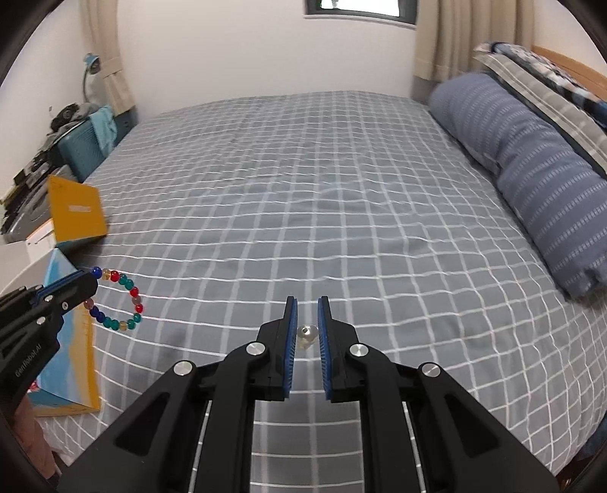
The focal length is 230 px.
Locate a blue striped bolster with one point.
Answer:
[531, 162]

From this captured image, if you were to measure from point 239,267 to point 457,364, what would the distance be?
321 mm

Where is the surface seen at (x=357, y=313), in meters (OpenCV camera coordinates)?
(0.057, 0.080, 0.271)

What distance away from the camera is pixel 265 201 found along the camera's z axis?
0.444 meters

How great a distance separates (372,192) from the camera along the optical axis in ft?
1.505

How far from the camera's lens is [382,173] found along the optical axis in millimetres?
510

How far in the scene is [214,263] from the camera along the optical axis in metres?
0.333

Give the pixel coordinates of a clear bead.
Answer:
[306, 332]

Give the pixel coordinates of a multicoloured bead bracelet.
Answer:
[117, 299]

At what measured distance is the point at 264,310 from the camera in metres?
0.277

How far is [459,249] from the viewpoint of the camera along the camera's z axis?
335 millimetres

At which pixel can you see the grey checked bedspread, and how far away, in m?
(303, 212), 0.416 m

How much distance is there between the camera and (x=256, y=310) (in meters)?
0.276

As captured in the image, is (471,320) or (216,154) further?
(216,154)

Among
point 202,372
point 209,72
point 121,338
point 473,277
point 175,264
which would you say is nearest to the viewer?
point 202,372

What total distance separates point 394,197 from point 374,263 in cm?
19.2

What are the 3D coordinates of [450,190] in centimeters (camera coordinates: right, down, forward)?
(33.1, -13.4, 46.8)

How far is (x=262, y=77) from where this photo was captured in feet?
2.724

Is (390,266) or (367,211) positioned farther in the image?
(367,211)

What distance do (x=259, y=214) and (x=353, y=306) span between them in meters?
0.239
